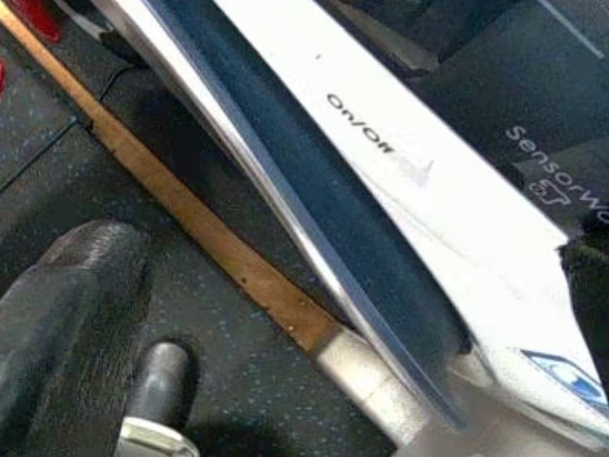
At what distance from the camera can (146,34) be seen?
153mm

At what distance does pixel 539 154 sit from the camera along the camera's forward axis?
0.325 feet

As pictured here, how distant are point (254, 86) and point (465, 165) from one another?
0.206 feet

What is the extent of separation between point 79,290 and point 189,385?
0.579 meters

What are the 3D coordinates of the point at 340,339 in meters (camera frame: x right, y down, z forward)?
(0.038, 0.117, 0.672)

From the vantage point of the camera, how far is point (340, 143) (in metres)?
0.146

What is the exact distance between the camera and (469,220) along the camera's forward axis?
129 mm

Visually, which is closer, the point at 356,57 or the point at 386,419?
the point at 356,57

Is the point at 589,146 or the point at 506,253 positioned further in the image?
the point at 506,253

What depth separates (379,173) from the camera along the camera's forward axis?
0.143 metres

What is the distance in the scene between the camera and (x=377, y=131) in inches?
5.00

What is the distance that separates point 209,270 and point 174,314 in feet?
0.188

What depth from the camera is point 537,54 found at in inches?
3.42

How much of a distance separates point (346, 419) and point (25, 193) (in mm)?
400

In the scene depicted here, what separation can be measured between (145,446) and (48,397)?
28.9cm

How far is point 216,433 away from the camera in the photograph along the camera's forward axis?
637 millimetres

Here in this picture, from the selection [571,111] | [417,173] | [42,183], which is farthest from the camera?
[42,183]

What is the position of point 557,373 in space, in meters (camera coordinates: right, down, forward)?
(0.067, 0.038, 0.171)

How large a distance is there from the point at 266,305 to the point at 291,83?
21.06 inches

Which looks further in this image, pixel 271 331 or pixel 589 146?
pixel 271 331

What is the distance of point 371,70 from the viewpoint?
112 mm

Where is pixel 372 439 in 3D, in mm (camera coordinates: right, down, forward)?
(70, 216, 655)

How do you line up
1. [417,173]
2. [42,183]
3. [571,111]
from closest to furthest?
[571,111], [417,173], [42,183]
